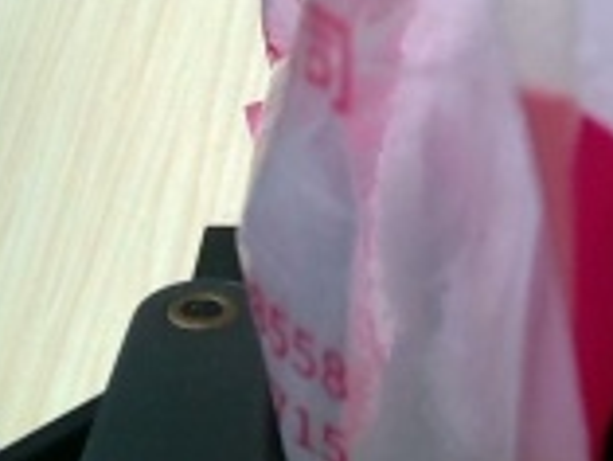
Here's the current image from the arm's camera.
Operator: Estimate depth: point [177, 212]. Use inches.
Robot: 11.7 inches or so.
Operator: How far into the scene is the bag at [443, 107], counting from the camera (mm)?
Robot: That's 57 millimetres.
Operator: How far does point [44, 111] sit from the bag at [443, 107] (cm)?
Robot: I'd say 35.8 centimetres.
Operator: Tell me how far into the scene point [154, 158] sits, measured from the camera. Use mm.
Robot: The depth is 314 millimetres.
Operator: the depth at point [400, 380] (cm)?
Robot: The camera is 6.1 centimetres from point [400, 380].
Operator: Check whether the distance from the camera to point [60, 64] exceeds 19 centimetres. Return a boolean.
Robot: True
